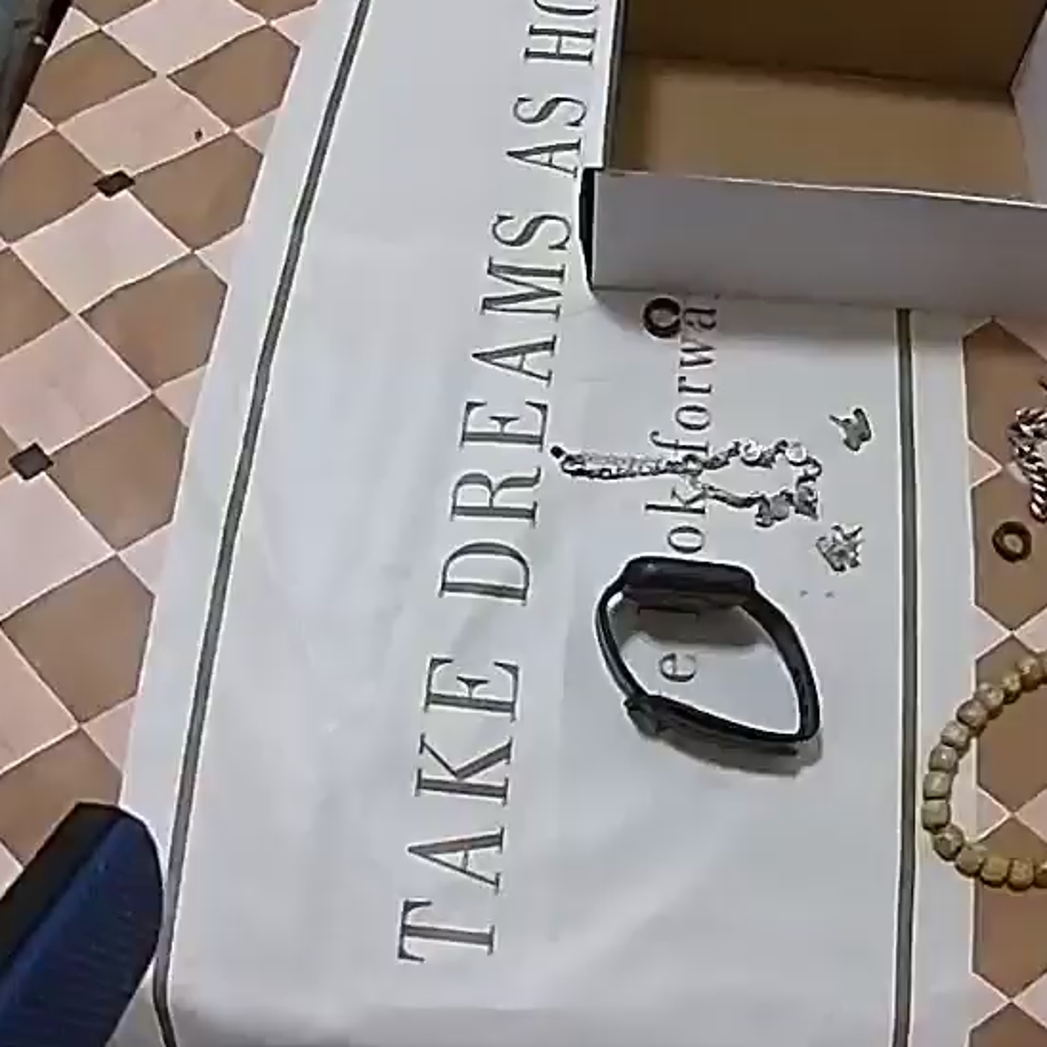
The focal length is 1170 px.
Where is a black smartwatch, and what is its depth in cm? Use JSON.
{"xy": [683, 587], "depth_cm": 34.2}
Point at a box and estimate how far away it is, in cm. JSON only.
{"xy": [820, 121], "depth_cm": 45.0}
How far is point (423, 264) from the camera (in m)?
0.42
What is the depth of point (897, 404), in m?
0.40
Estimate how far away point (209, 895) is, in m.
0.33
